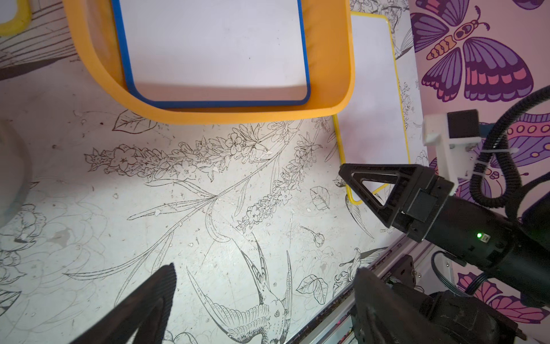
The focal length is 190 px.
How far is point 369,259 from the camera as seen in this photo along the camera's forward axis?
1.178 feet

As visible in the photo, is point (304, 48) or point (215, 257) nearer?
point (215, 257)

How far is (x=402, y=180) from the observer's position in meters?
0.20

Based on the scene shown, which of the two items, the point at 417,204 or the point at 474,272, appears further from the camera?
the point at 474,272

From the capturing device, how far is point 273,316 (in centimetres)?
25.6

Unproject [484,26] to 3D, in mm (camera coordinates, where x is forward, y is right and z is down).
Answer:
(390, 444, -268)

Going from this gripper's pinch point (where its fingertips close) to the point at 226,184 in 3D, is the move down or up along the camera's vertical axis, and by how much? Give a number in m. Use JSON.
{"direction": "up", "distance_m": 0.033}

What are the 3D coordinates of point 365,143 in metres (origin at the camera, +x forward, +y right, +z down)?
(0.350, 0.181, -0.042)

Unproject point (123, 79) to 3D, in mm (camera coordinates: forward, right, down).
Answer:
(168, -123, -72)

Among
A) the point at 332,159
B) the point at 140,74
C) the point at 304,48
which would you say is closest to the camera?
the point at 140,74

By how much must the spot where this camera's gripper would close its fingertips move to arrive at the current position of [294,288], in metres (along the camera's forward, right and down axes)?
(0.178, 0.040, 0.108)

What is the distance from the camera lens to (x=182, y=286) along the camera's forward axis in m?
0.20

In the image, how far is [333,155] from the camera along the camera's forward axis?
0.31 m

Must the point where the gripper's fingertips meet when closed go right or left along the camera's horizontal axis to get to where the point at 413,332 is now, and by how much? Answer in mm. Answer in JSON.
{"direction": "right", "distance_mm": 46}

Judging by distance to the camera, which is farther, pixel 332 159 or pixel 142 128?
pixel 332 159

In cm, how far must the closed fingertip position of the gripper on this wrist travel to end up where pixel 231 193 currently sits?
14.0

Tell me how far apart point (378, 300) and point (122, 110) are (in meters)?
0.23

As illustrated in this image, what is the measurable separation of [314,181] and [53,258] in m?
0.28

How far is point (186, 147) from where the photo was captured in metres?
0.20

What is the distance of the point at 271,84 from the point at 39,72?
0.681ft

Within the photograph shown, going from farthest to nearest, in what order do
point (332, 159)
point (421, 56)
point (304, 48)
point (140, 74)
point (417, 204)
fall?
point (421, 56), point (332, 159), point (304, 48), point (417, 204), point (140, 74)

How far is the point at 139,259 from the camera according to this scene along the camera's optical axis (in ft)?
0.60

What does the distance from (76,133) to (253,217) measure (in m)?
0.18

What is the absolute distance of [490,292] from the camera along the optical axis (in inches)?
18.53

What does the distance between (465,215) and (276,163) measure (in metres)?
0.21

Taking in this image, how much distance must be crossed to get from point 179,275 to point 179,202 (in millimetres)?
70

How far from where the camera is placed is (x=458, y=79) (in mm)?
438
